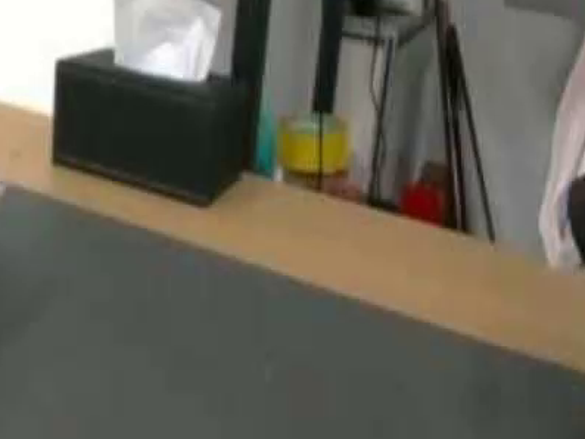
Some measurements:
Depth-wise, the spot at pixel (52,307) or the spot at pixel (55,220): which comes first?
The spot at pixel (52,307).
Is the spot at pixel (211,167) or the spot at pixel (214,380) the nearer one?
The spot at pixel (214,380).
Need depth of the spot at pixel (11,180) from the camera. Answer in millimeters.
About 760 mm.
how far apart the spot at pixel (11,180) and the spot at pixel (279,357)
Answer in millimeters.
About 379 mm.
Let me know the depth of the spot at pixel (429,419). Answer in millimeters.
About 523 mm.
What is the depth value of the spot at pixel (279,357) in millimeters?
About 554 mm.
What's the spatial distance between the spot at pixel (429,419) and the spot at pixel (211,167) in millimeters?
About 359 mm.
